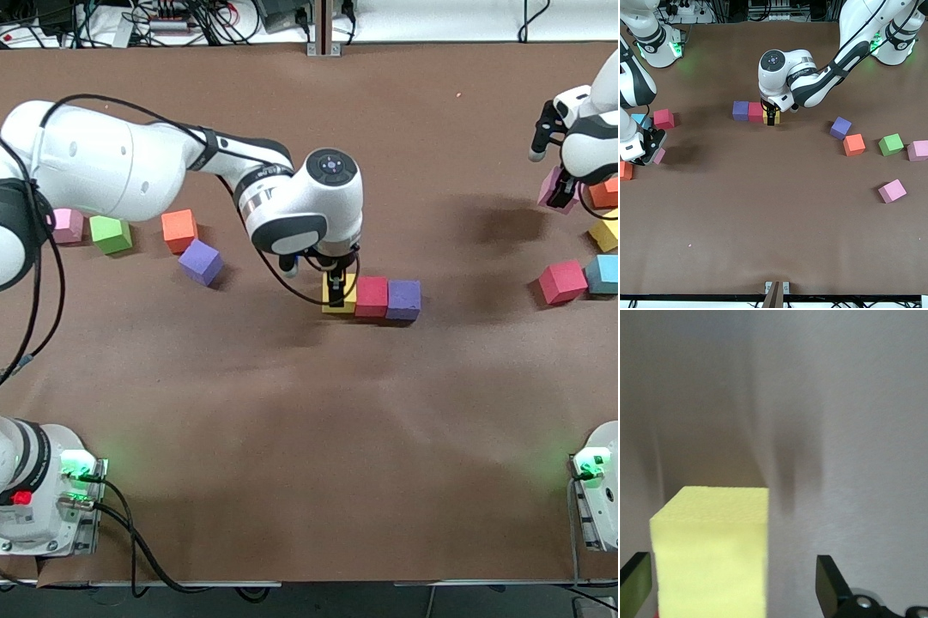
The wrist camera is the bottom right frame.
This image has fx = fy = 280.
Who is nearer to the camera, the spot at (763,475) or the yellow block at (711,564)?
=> the yellow block at (711,564)
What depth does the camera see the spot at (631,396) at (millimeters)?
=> around 179 millimeters
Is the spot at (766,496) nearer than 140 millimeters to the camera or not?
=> no
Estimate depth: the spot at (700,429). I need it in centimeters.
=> around 18.4 centimeters
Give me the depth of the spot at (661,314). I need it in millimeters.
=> around 170 millimeters
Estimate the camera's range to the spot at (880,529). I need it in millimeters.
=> around 199 millimeters
